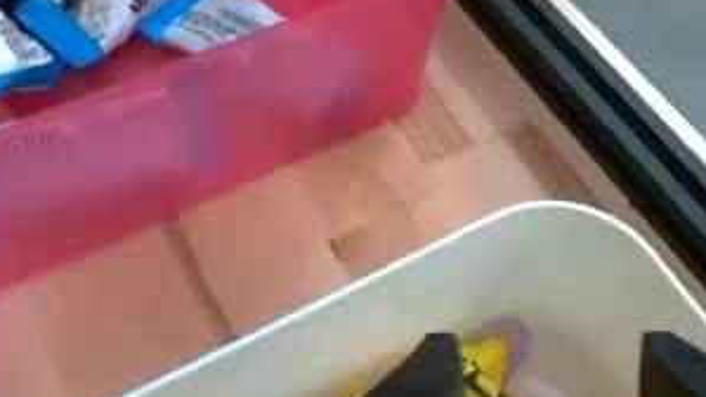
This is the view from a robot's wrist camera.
[request] Please report the distance between the lens and pixel (565, 218).
[reply] 16.2cm.
[request] How far away from the viewer does pixel (72, 365) sit?
[reply] 24.1cm.
[request] Which has the larger depth value, pixel (232, 164) or pixel (489, 246)?
[reply] Pixel (232, 164).
[request] So is pixel (123, 372) further from the camera than 10cm, would you say? Answer yes or no.
[reply] Yes.
[request] What's the camera's distance to pixel (161, 116)?
[reply] 22.9cm.
